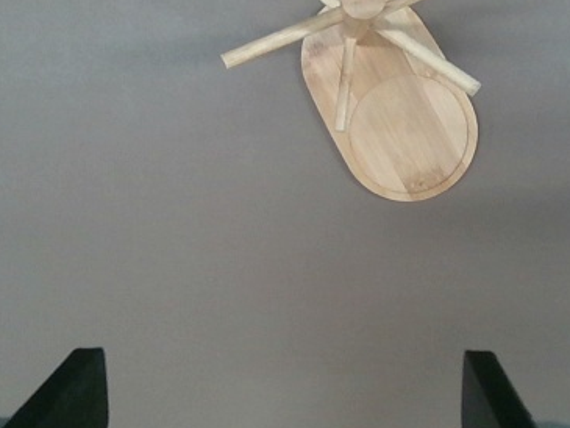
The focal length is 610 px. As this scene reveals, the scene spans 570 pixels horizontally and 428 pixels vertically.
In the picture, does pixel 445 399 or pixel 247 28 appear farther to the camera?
pixel 445 399

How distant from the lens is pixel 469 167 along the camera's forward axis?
60.9 cm

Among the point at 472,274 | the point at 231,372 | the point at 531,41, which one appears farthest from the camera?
the point at 231,372

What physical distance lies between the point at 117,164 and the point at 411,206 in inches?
12.08

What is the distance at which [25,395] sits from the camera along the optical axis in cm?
70.1

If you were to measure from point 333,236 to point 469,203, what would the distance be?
0.145 metres

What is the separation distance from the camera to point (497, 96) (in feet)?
1.937

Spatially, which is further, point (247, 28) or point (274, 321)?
point (274, 321)

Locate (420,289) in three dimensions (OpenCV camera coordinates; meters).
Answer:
(0.144, 0.079, 0.642)

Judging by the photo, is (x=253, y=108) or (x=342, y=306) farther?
(x=342, y=306)

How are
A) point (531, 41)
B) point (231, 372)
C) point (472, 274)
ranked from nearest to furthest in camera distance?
1. point (531, 41)
2. point (472, 274)
3. point (231, 372)

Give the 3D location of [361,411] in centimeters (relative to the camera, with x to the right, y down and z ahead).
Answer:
(8.5, 21.4, 67.8)

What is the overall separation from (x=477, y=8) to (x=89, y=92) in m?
0.400

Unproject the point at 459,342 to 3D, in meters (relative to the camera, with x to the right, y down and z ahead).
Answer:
(0.188, 0.137, 0.652)

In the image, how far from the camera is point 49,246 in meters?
0.661

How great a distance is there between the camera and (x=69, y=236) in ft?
2.154

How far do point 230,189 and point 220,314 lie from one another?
13.6 cm

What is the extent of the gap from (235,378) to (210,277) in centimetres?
11.7

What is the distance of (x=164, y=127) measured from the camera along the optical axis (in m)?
0.623

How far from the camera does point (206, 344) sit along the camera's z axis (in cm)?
67.3

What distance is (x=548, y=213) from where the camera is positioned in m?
0.613

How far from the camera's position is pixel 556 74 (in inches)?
22.87

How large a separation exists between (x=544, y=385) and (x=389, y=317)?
0.606ft
